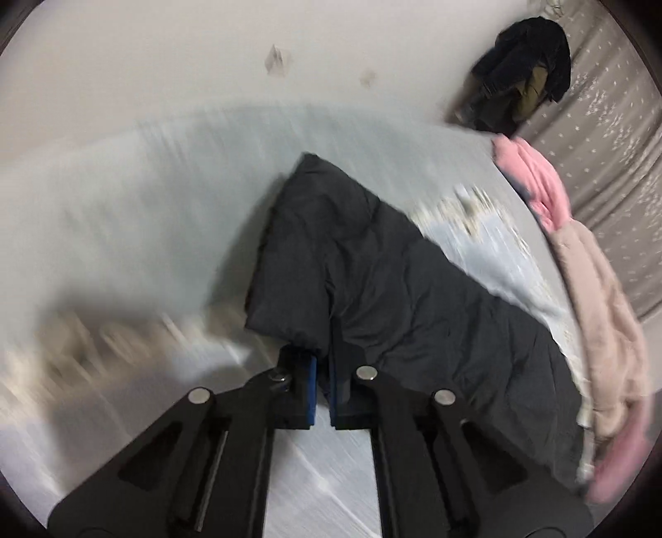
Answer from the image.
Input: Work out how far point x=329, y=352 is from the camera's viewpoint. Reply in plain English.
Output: Approximately 10.1 cm.
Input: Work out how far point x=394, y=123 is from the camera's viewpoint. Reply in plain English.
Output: Approximately 31.3 cm.
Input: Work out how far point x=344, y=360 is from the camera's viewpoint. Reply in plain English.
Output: Approximately 9.0 cm.
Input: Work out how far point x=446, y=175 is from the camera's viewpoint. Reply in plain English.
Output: Approximately 30.1 cm.
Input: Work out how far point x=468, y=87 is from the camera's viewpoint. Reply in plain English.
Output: Approximately 126.4 cm.
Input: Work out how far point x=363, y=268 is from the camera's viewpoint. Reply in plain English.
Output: Approximately 15.3 cm.
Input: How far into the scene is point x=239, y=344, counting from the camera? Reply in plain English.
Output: Maybe 11.9 cm.
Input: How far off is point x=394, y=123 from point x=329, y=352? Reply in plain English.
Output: Around 33.7 cm, point to point.
